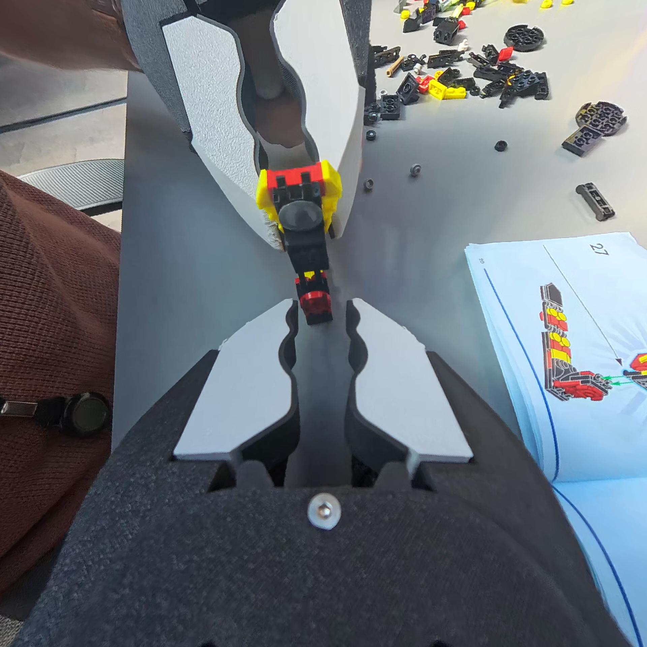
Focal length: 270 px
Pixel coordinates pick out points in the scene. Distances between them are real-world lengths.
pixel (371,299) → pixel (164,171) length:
0.204 m
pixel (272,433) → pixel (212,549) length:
0.025 m
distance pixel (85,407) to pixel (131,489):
0.190 m
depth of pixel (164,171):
0.226 m
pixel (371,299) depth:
0.171 m
